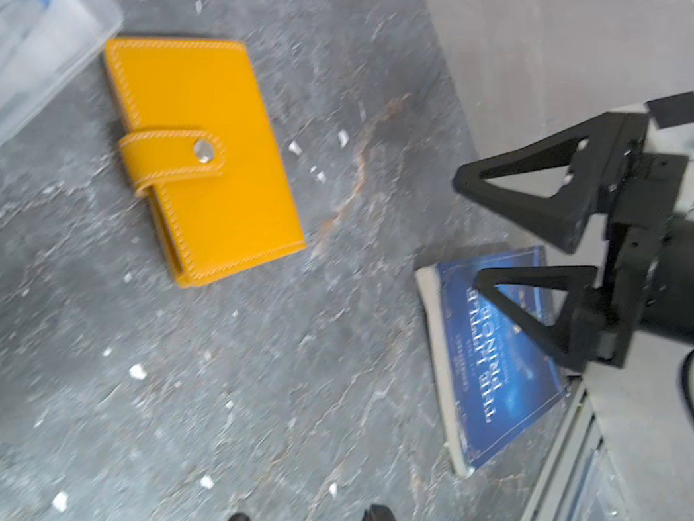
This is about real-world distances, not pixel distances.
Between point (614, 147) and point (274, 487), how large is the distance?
22.1cm

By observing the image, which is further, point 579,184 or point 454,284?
point 454,284

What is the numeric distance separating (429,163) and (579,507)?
0.35 metres

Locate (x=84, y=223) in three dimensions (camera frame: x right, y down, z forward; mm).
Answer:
(-110, -14, 177)

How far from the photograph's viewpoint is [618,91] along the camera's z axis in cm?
42.7

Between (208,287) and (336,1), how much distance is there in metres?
0.23

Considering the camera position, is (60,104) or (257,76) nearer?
(60,104)

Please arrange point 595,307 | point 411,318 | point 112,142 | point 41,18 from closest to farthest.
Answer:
point 41,18 < point 112,142 < point 595,307 < point 411,318

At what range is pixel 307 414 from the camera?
239 millimetres

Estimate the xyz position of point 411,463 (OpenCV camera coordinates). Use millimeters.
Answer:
(42, 126, 293)

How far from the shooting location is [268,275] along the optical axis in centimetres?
24.0

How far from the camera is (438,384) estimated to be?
1.071ft

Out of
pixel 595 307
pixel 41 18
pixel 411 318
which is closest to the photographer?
pixel 41 18

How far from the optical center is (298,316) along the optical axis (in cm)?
24.8

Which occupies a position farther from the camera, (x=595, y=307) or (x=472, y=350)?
(x=472, y=350)

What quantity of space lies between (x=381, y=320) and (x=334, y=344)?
47 millimetres

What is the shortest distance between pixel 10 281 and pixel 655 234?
10.36 inches

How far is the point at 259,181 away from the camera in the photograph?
22.4cm

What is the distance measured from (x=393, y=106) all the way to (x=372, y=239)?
111mm

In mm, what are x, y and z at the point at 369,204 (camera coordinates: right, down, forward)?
(14, -36, 312)

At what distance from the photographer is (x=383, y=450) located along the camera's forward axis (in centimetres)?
27.7

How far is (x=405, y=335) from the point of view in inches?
12.39

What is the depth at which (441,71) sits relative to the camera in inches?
16.76
